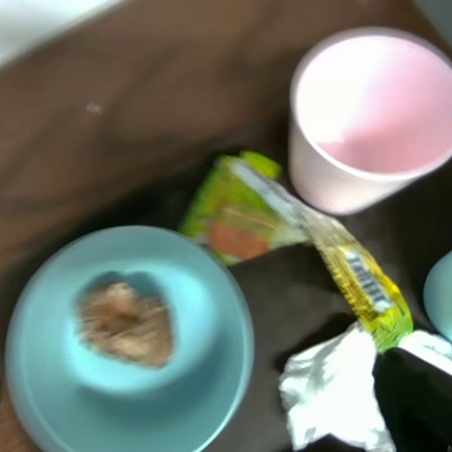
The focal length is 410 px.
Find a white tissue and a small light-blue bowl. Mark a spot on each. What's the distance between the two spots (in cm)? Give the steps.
White tissue: at (327, 378), depth ≈ 21.3 cm
Small light-blue bowl: at (98, 403), depth ≈ 22.1 cm
Difference in the image plane ≈ 12.3 cm
Depth difference = 22.1 - 21.3 = 0.8 cm
Straight-line distance = √(difference in the image plane² + depth difference²) = √(12.3² + 0.8²) = 12.3 cm
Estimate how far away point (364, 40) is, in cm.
19.1
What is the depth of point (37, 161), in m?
0.290
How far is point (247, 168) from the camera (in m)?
0.223
